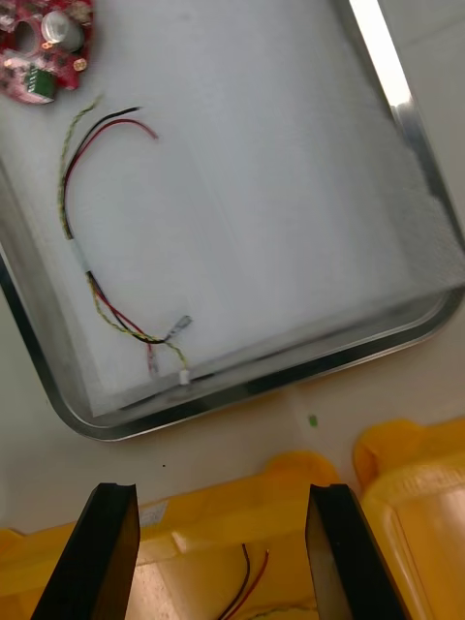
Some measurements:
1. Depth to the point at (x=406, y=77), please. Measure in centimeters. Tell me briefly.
The point at (x=406, y=77) lies at roughly 21.4 cm from the camera.
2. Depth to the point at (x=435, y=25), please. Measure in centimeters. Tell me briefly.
The point at (x=435, y=25) lies at roughly 20.9 cm from the camera.
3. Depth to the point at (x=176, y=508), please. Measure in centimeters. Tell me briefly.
The point at (x=176, y=508) lies at roughly 24.1 cm from the camera.
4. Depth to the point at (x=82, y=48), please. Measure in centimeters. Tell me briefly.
The point at (x=82, y=48) lies at roughly 23.7 cm from the camera.
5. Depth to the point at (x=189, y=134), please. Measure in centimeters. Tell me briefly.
The point at (x=189, y=134) lies at roughly 23.9 cm from the camera.
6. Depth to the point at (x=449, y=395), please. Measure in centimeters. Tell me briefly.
The point at (x=449, y=395) lies at roughly 23.3 cm from the camera.
